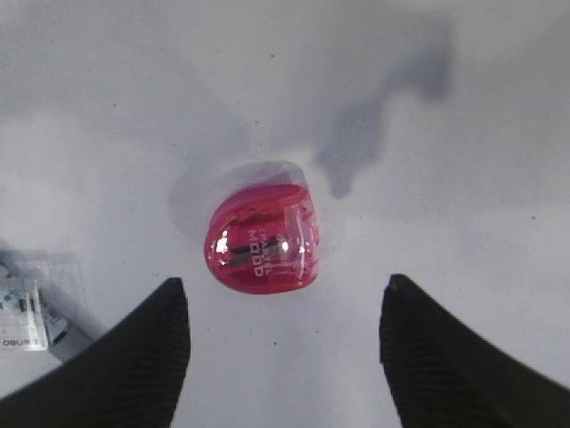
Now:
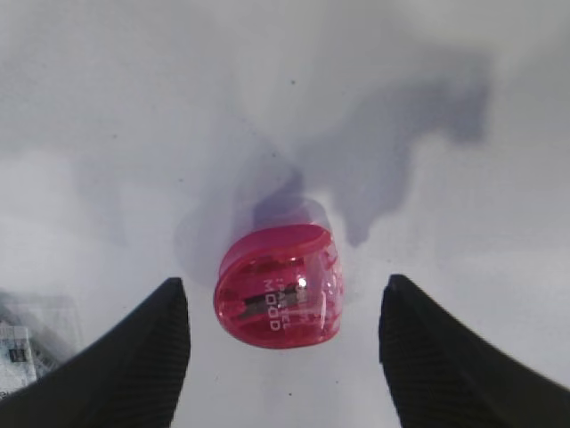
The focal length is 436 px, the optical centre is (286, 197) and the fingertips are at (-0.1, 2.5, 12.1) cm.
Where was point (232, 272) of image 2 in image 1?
[220, 225]
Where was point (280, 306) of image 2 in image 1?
[263, 254]
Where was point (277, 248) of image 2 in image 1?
[259, 203]
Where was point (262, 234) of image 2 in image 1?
[245, 192]
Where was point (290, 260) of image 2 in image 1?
[271, 214]
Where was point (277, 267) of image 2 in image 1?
[260, 219]
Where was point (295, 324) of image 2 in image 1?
[277, 271]
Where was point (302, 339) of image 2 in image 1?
[283, 284]
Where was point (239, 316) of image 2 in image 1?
[226, 264]
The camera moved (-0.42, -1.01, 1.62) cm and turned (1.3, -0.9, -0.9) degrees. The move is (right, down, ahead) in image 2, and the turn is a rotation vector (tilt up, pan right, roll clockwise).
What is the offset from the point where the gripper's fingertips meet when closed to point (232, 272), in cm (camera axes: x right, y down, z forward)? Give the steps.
Match in image 1: (220, 225)
Lens distortion: small
Without the rotation = (220, 225) rotated by (-1.3, 0.9, 0.9) degrees = (226, 234)
Parallax in y = 234 - 272 = -38 px
Pixels from centre = 234 - 197 = 37 px
Depth = (focal length * move down - pixels from centre * move ahead) / parallax = (436 * (-1.01) - 37 * 1.62) / (-38) = (-440.36 - 59.94) / (-38) = -500.3 / (-38) = 13.2 cm
Right of the camera = (x - centre x) * depth / focal length = (232 - 286) * 13.2 / 436 = -1.6 cm
Down from the camera = (y - centre y) * depth / focal length = (272 - 197) * 13.2 / 436 = 2.3 cm
Offset = (right, down, depth) - fingertips = (-1.6, 2.3, 13.2) - (-0.1, 2.5, 12.1) = (-1.5, -0.2, 1.1) cm
Between the fingers? maybe
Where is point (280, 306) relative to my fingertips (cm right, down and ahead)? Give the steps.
Match in image 1: (263, 254)
Lens distortion: small
Without the rotation = (263, 254) rotated by (-1.3, 0.9, 0.9) degrees = (269, 264)
Parallax in y = 264 - 306 = -42 px
Pixels from centre = 264 - 197 = 67 px
Depth = (focal length * move down - pixels from centre * move ahead) / parallax = (436 * (-1.01) - 67 * 1.62) / (-42) = (-440.36 - 108.54) / (-42) = -548.9 / (-42) = 13.1 cm
Right of the camera = (x - centre x) * depth / focal length = (280 - 286) * 13.1 / 436 = -0.2 cm
Down from the camera = (y - centre y) * depth / focal length = (306 - 197) * 13.1 / 436 = 3.3 cm
Offset = (right, down, depth) - fingertips = (-0.2, 3.3, 13.1) - (-0.1, 2.5, 12.1) = (-0.1, 0.8, 1.0) cm
Between the fingers? maybe
